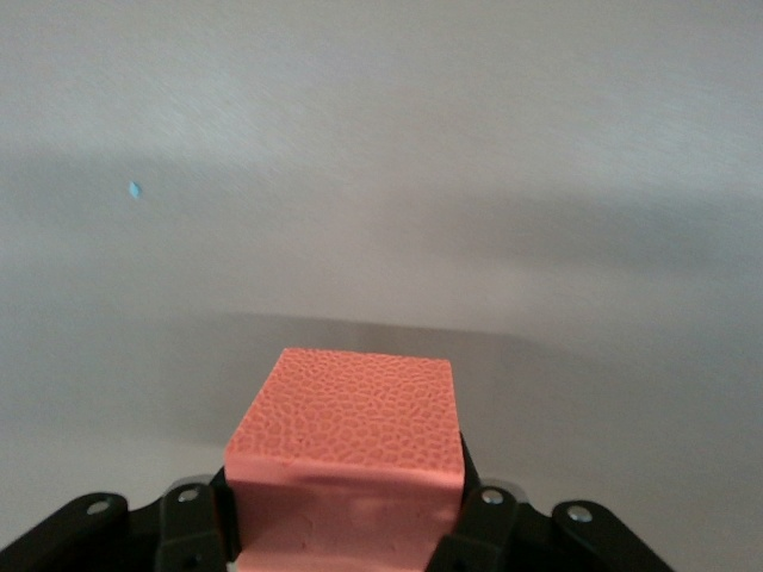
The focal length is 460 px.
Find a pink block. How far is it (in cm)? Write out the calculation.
Pixel: (346, 459)
Edges: (225, 460), (461, 460)
Apparent span = 461 - 225 = 236 px
Physical span ≈ 5.8 cm
Depth = focal length · physical span / apparent span = 460 · 5.8 / 236 = 11.3 cm
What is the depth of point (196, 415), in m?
0.24
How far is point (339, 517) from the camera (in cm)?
11.5
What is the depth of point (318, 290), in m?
0.22
